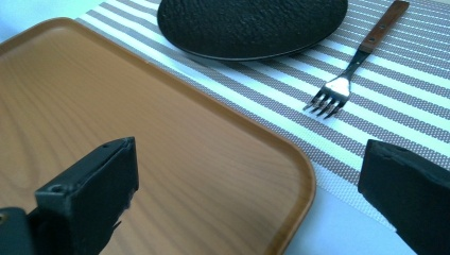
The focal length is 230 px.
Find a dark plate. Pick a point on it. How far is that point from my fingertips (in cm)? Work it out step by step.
Where the fingertips would meet: at (242, 140), depth ≈ 11.2 cm
Dark plate: at (221, 29), depth ≈ 25.7 cm
Ahead = object depth − fingertip depth = 25.7 − 11.2 = 14.5 cm
Right of the fingertips ≈ -1.3 cm
Down from the fingertips ≈ -11.6 cm
Distance = √(ahead² + right² + down²) = √(14.5² + (-1.3)² + (-11.6)²) = 18.6 cm
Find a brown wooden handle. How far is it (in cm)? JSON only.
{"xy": [397, 12], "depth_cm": 24.3}
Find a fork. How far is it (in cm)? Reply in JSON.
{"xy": [328, 101], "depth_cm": 19.7}
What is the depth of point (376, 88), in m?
0.200
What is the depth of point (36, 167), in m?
0.187
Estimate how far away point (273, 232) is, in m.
0.141
